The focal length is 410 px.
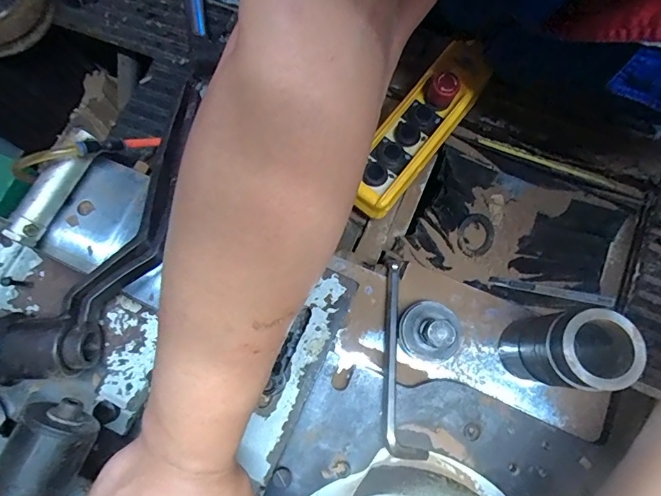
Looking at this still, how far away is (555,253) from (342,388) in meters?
0.32

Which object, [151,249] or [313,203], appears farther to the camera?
[151,249]

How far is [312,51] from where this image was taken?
0.14 meters

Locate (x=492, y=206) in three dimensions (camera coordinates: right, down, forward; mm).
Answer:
(219, -56, 560)

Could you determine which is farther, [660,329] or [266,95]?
[660,329]

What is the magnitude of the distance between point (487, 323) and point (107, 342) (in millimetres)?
362

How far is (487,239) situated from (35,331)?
0.51m

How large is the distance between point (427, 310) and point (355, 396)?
103 millimetres

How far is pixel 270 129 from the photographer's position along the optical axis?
0.15m

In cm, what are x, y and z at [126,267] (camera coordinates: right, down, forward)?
(-18.4, 1.7, 37.4)

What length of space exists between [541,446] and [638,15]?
332 mm

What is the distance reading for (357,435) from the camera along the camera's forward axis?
37.1 centimetres

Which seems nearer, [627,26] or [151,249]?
[627,26]

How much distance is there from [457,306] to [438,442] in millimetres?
125

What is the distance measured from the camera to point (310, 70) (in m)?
0.15

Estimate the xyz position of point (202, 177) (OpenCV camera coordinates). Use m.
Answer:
(-0.054, -0.029, 0.174)

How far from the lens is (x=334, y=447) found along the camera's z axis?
369mm

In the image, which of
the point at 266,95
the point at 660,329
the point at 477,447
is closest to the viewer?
the point at 266,95

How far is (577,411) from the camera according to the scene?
1.255ft

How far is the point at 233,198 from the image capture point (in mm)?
171

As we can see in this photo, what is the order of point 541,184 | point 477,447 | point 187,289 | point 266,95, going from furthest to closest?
point 541,184 → point 477,447 → point 187,289 → point 266,95

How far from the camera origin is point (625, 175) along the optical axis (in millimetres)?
496

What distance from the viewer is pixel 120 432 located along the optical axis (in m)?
0.38
